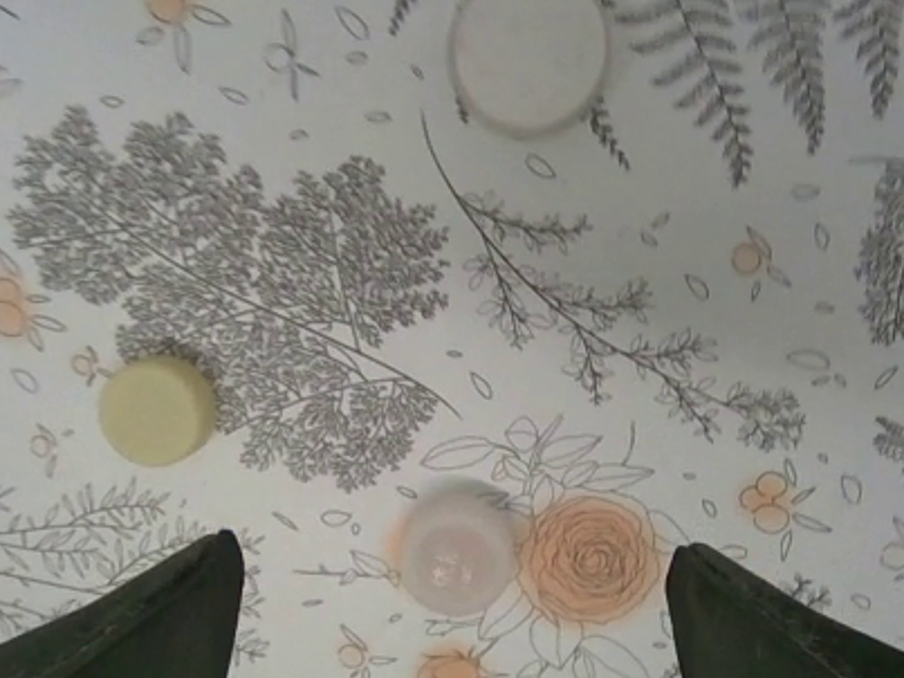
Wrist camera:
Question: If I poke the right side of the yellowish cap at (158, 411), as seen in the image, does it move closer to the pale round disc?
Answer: no

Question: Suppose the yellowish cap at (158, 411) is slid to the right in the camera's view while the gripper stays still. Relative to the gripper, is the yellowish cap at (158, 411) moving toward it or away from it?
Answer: toward it

